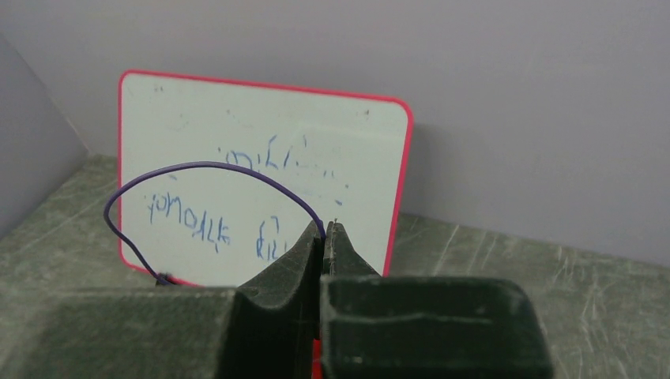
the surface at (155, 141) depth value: 0.481 metres
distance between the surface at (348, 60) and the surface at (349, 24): 0.045 metres
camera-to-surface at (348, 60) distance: 0.437 metres
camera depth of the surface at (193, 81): 0.448 metres
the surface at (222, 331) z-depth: 0.031 metres
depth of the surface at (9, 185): 0.632 metres
